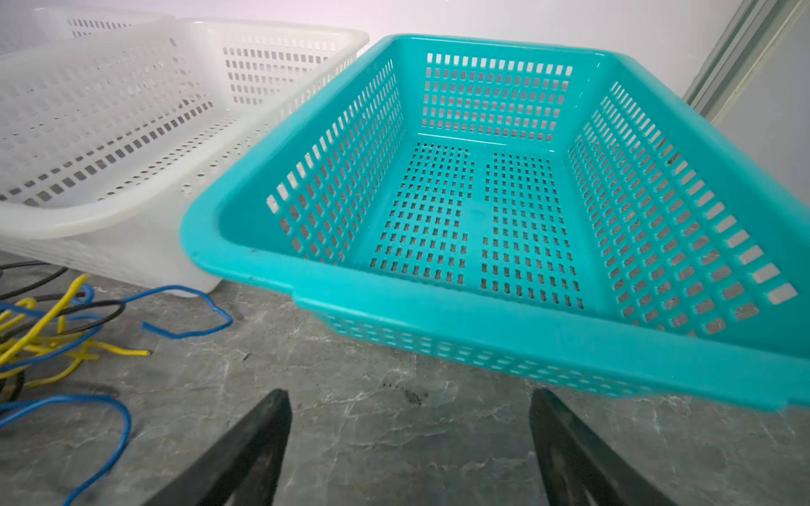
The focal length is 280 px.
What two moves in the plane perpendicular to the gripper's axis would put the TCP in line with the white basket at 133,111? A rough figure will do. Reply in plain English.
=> To line the gripper up with the white basket at 133,111 in its own frame, it should move 12 in to the left and 3 in up.
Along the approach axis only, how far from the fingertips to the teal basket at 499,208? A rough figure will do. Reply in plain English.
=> Measured along the approach axis, the fingertips are short of the teal basket at 499,208 by 8 in.
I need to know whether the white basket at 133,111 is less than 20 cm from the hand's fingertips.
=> no
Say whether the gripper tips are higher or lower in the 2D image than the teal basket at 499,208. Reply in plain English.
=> In the 2D image, the gripper tips appear lower than the teal basket at 499,208.
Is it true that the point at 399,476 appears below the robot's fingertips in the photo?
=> Yes.
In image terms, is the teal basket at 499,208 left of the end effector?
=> no
